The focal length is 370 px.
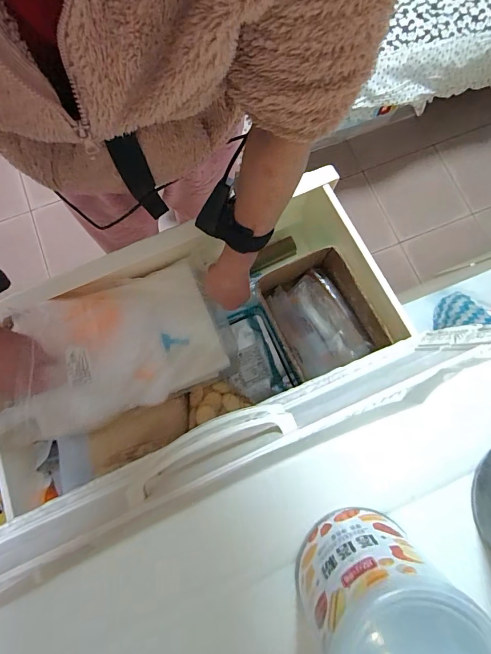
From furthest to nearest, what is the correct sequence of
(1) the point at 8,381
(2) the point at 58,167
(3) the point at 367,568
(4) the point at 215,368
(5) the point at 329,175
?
(4) the point at 215,368, (5) the point at 329,175, (1) the point at 8,381, (2) the point at 58,167, (3) the point at 367,568

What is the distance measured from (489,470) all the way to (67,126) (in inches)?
13.41

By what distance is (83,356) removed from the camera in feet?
1.541

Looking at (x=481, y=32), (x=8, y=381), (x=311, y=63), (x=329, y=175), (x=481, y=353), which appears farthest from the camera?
(x=481, y=32)

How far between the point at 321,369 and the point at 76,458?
352 mm

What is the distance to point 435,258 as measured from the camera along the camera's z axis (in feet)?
4.240

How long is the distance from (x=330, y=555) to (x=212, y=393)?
1.185 feet

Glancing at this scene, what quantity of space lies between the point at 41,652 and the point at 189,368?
35.6 cm

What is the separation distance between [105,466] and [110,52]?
0.487 meters

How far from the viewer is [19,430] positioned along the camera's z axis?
1.445ft

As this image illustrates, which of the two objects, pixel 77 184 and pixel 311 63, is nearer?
pixel 311 63

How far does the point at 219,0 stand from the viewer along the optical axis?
0.151 m

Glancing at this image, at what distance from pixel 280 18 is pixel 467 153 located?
1518 mm

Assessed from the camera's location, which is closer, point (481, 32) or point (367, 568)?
point (367, 568)

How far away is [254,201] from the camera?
364mm

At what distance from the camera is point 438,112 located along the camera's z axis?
4.183 feet

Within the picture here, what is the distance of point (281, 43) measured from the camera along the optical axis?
0.202 metres

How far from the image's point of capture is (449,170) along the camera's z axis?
136.4 cm

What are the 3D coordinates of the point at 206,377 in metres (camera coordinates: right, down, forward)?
(-0.061, 0.068, 0.565)

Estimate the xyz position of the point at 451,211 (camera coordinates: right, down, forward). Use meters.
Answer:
(0.732, -0.429, 1.317)

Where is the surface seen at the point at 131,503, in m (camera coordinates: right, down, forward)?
(-0.093, 0.135, 0.317)

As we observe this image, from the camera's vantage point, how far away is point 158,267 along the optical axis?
0.573 metres

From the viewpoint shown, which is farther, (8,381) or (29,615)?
(8,381)
